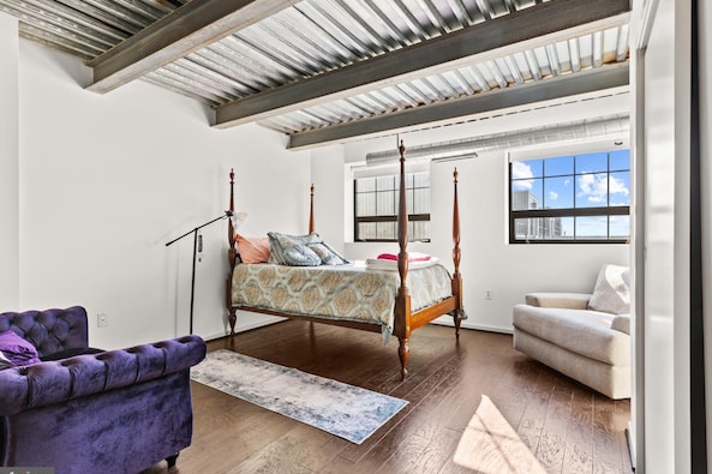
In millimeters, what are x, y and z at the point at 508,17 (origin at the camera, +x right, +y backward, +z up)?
(982, -2428, 1414)

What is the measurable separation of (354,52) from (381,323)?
2.24 m

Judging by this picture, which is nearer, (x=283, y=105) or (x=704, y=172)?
(x=704, y=172)

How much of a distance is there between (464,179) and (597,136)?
149cm

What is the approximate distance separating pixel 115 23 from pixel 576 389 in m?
4.31

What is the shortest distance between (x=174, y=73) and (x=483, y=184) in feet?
11.7

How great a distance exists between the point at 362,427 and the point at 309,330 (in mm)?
2534

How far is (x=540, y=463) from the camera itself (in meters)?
1.90

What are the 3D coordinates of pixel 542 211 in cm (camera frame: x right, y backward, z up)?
(217, -439, 29)

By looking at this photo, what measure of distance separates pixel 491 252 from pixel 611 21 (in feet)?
9.13

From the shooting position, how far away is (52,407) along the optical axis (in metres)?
1.43

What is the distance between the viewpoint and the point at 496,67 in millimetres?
3263

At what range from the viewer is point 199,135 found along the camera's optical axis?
4.26 m

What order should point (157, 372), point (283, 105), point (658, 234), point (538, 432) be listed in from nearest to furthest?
point (658, 234) < point (157, 372) < point (538, 432) < point (283, 105)

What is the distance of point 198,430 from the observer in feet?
7.47

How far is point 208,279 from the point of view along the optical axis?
4.38 m

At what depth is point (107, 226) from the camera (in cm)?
345

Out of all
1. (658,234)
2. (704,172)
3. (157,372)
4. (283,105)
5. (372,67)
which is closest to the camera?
(704,172)

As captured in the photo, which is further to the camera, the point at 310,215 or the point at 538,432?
the point at 310,215

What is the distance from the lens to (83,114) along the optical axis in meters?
3.30

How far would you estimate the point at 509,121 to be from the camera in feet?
14.4

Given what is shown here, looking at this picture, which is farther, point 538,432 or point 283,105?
point 283,105

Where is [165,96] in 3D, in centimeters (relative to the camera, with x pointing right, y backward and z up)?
(-199, -392, 146)
